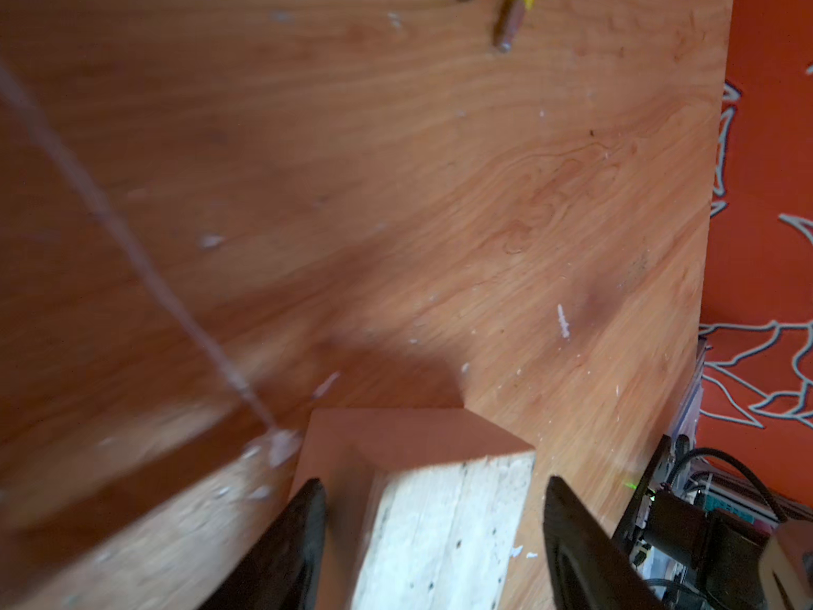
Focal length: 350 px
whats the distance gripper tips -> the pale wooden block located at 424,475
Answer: 0.6 cm
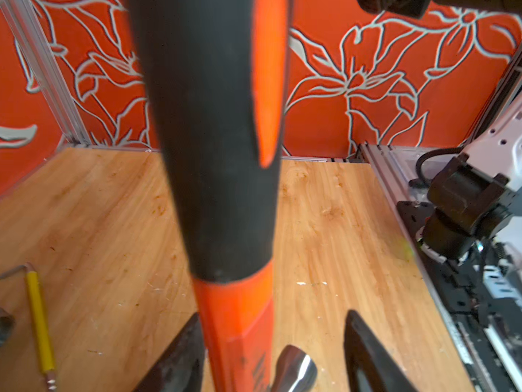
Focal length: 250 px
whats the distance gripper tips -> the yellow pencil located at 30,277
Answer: 40.0 cm
